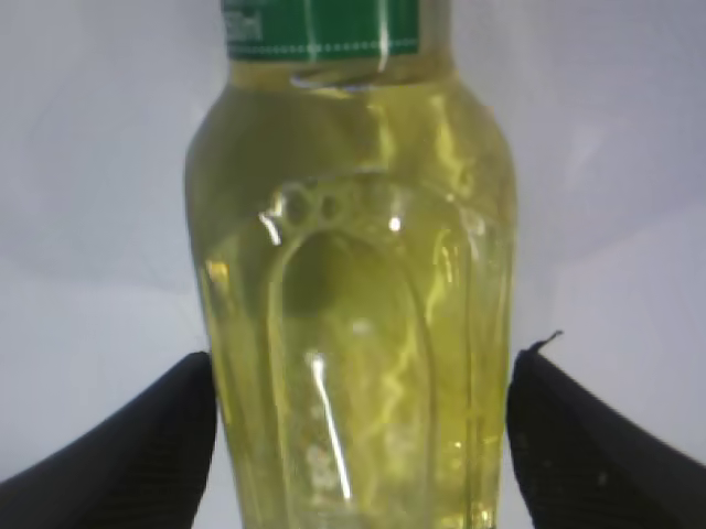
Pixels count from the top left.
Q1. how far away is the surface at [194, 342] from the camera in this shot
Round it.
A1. 17 cm

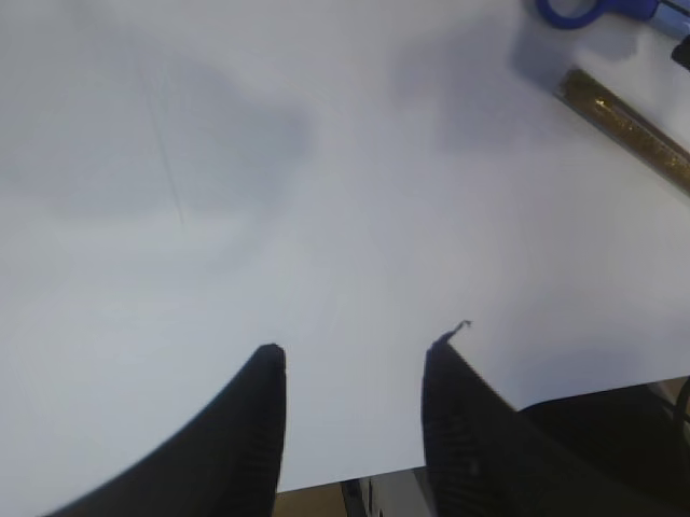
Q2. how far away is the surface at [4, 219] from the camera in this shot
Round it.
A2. 24 cm

